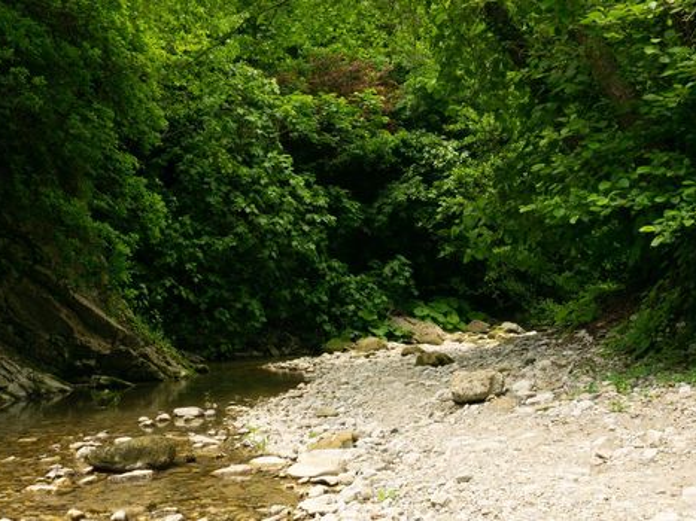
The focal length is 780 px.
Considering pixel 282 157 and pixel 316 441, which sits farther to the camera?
pixel 282 157

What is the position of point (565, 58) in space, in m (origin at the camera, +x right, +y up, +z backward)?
(1.99, 1.85, -7.22)

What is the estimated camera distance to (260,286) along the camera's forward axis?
15.7 metres

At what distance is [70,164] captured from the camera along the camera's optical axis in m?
10.8

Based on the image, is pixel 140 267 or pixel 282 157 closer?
pixel 140 267

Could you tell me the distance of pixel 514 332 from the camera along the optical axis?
18.7 metres

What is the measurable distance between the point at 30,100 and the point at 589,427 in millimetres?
7495

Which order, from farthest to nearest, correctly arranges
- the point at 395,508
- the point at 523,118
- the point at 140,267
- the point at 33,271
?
the point at 140,267, the point at 33,271, the point at 523,118, the point at 395,508

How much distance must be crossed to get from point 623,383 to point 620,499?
8.54 ft

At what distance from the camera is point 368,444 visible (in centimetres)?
545

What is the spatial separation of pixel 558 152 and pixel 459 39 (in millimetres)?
1680

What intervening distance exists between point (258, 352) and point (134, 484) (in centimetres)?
1034

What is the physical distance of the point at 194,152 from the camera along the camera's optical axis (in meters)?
15.2

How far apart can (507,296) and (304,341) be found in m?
7.40

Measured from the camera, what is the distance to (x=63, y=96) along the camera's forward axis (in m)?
9.75

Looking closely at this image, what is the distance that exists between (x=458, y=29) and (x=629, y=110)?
7.43ft

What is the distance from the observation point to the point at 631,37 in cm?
630

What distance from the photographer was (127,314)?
11492 millimetres

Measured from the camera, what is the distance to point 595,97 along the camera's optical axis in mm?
7179

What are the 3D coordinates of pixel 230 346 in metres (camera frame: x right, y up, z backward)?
(-2.23, -1.62, -14.63)

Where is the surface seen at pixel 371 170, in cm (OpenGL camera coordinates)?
(61, 236, -2039)

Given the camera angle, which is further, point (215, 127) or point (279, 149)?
point (279, 149)

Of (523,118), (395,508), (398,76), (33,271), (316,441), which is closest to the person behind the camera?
(395,508)
